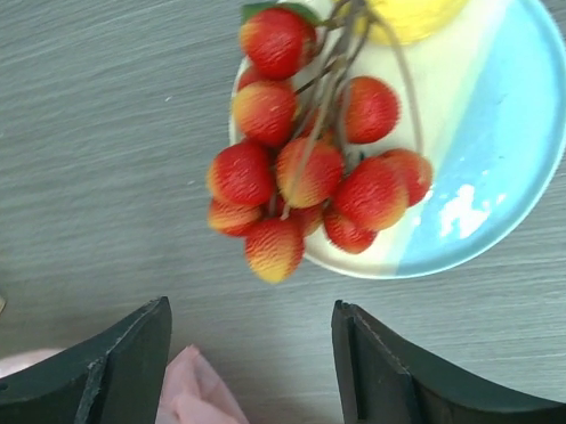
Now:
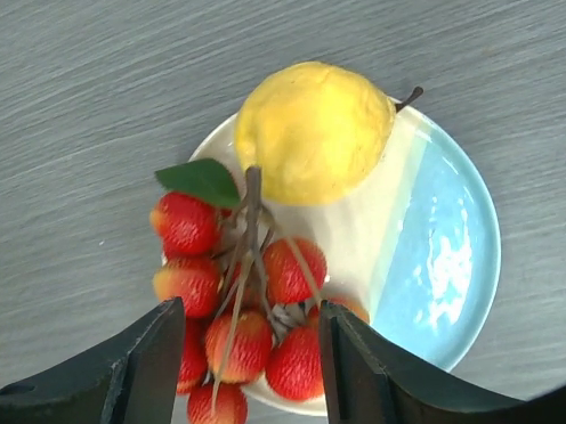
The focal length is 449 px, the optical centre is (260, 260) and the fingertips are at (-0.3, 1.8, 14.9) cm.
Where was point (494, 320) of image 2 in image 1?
[552, 195]
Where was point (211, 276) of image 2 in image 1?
[288, 104]
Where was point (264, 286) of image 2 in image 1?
[343, 112]
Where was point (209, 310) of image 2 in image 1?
[283, 135]
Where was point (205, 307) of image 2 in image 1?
[279, 132]
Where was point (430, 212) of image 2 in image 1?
[504, 77]
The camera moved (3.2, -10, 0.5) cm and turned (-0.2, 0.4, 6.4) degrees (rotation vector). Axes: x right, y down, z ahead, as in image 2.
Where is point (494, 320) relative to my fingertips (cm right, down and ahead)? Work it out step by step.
In image 1: (552, 195)
Lens distortion: small
Corrected for the turn = (552, 195) rotated by (0.2, -0.4, -6.4) degrees = (539, 162)
Parallax in y = 162 - 320 = -158 px
Pixels from centre = 162 - 260 = -98 px
Depth = (focal length * move down - pixels from centre * move ahead) / parallax = (449 * (-10) - (-98) * 0.5) / (-158) = (-4490 - (-49)) / (-158) = -4441 / (-158) = 28.1 cm
Right of the camera ≈ 14.8 cm
Down from the camera ≈ 3.8 cm
Offset = (right, down, depth) - fingertips = (14.8, 3.8, 28.1) - (-0.3, 1.8, 14.9) = (15.1, 2.0, 13.2) cm
Between the fingers? no
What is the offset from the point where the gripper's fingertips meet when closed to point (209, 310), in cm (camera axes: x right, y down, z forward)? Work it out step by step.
In image 1: (283, 135)
Lens distortion: small
Corrected for the turn = (283, 135) rotated by (0.2, -0.4, -6.4) degrees = (266, 132)
Parallax in y = 132 - 310 = -178 px
Pixels from centre = 132 - 260 = -128 px
Depth = (focal length * move down - pixels from centre * move ahead) / parallax = (449 * (-10) - (-128) * 0.5) / (-178) = (-4490 - (-64)) / (-178) = -4426 / (-178) = 24.9 cm
Right of the camera = (x - centre x) * depth / focal length = (209 - 260) * 24.9 / 449 = -2.8 cm
Down from the camera = (y - centre y) * depth / focal length = (310 - 260) * 24.9 / 449 = 2.8 cm
Offset = (right, down, depth) - fingertips = (-2.8, 2.8, 24.9) - (-0.3, 1.8, 14.9) = (-2.5, 1.0, 10.0) cm
Between the fingers? no
